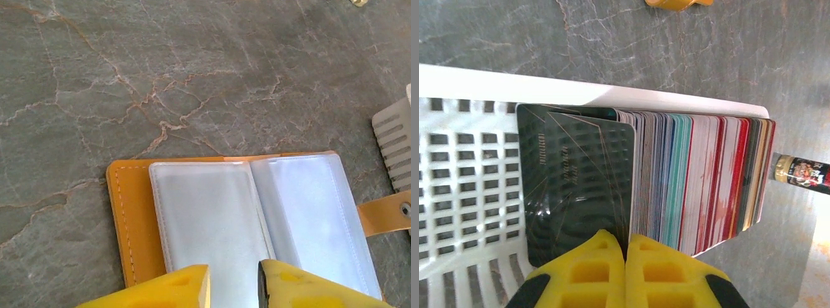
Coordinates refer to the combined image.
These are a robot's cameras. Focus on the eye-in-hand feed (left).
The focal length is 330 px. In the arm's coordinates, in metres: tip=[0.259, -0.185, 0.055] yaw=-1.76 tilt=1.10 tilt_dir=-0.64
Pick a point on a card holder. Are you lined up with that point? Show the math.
Card holder: at (126, 207)
Where the gripper would land if lowered vertically: (159, 290)
Offset right in the picture ~ -0.020 m
Offset up in the picture ~ 0.028 m
Picture right, in the arm's axes = (cos(yaw), sin(yaw)) = (cos(-1.76), sin(-1.76)) = (-0.188, -0.982)
Picture up, in the arm's axes = (-sin(yaw), cos(yaw)) = (0.982, -0.188)
Move = offset right * picture right + offset up * picture up = -0.020 * (-0.188, -0.982) + 0.028 * (0.982, -0.188) = (0.031, 0.014) m
New position = tip + move = (0.259, -0.185) + (0.031, 0.014) = (0.290, -0.171) m
Length of the move = sqrt(0.031**2 + 0.014**2) = 0.034 m
Lined up (within 0.02 m)? 0.034 >= 0.02, so no
